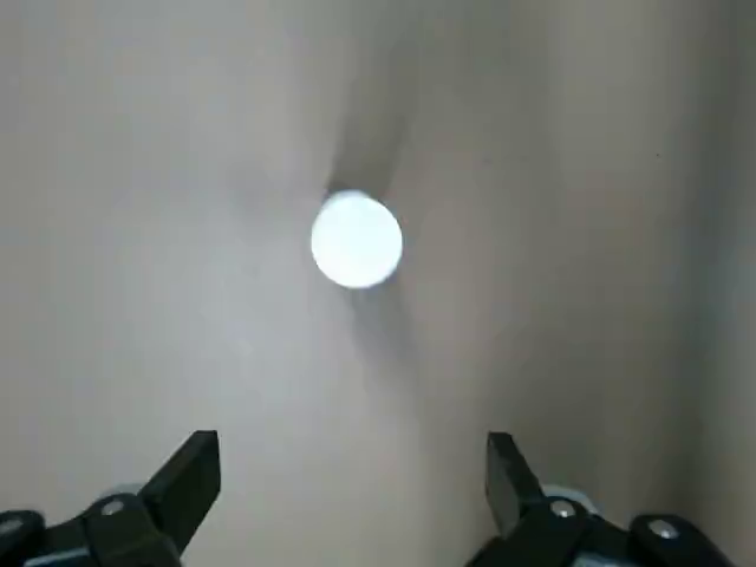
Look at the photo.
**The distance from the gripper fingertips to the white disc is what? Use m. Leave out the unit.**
0.168

